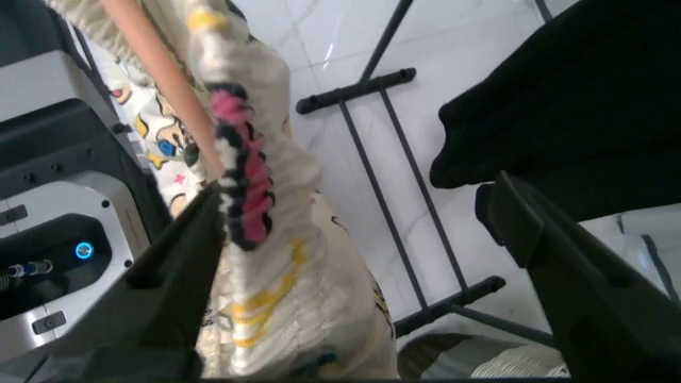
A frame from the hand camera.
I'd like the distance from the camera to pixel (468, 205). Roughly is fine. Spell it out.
one hundred eleven centimetres
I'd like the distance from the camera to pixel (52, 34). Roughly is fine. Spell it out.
thirty-two centimetres
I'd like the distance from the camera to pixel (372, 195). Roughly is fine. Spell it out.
one hundred six centimetres
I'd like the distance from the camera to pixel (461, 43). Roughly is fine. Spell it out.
one hundred twenty centimetres
